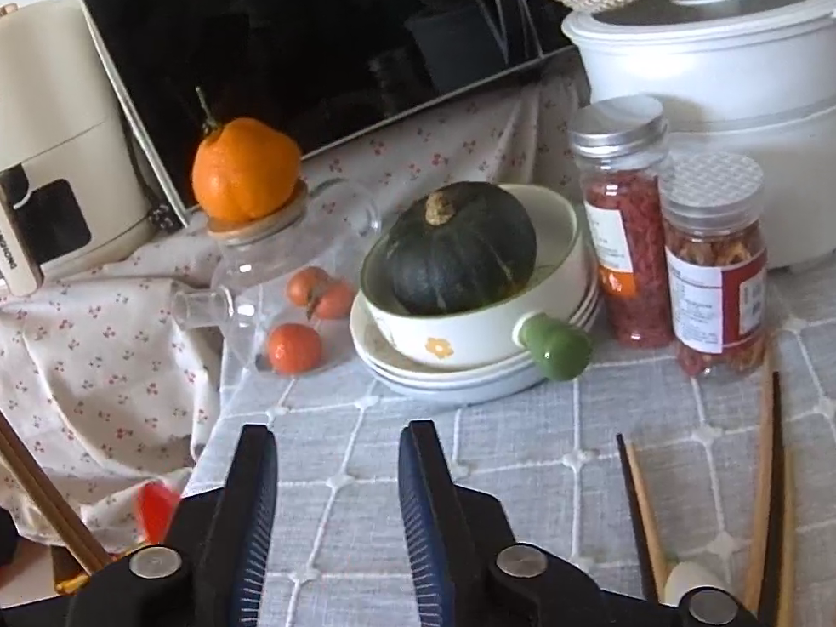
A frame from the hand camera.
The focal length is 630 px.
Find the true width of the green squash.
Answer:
About 3.8 inches
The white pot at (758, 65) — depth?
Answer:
About 11.2 inches
